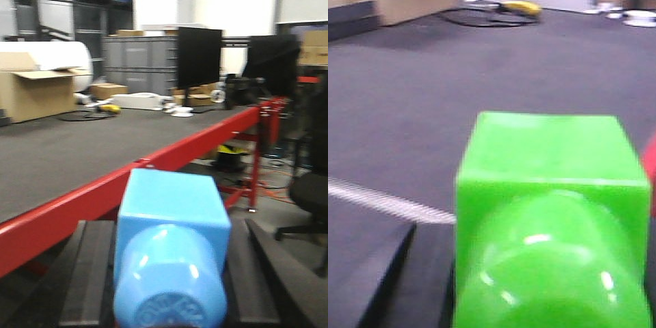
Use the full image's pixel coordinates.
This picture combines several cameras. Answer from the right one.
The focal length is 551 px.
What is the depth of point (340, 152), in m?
0.83
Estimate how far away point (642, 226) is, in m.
0.10
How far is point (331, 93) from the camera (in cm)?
105.4
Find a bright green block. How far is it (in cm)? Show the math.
Location: (553, 226)
Edges: (455, 252), (646, 252)
Size in pixels = 646 - 455 = 191 px
Real size ≈ 3.3 cm
Distance from the camera = focal length · real size / size in pixels = 551 · 3.3 / 191 = 9.5 cm
